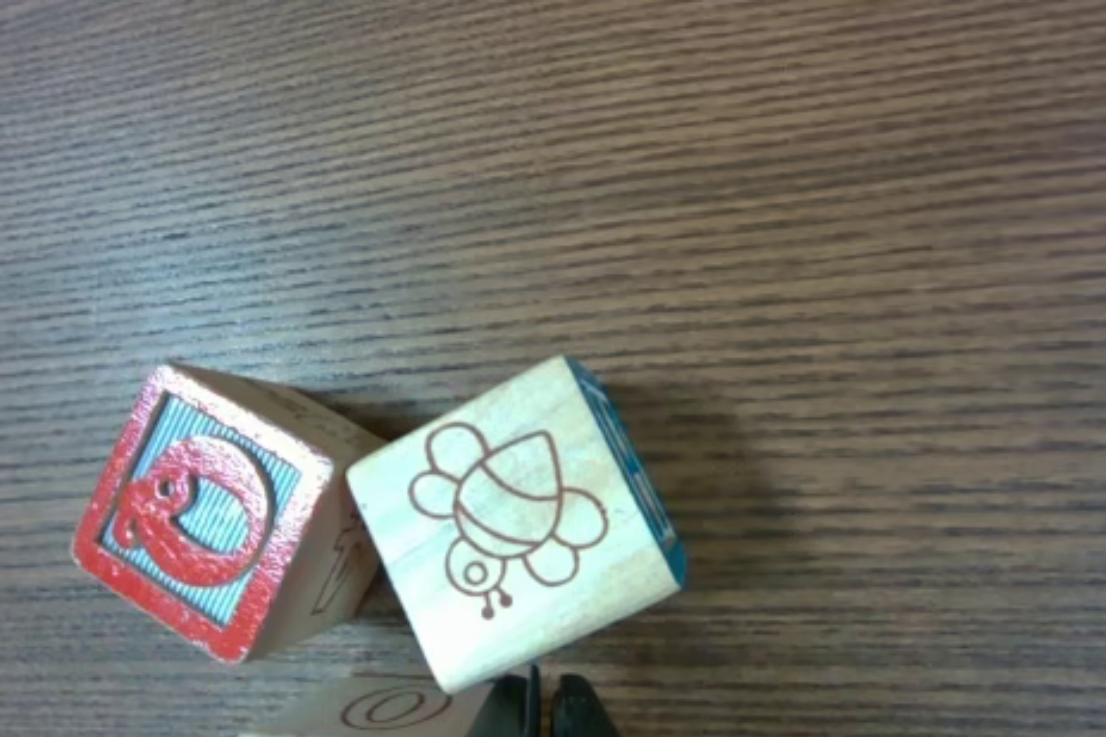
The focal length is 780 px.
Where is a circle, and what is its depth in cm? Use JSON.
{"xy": [394, 707], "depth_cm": 10.5}
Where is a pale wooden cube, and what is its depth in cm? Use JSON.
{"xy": [511, 509], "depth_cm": 8.8}
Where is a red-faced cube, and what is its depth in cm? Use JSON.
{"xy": [225, 537], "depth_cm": 9.7}
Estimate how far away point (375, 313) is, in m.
0.126
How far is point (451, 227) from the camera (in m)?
0.124
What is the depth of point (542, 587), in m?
0.087
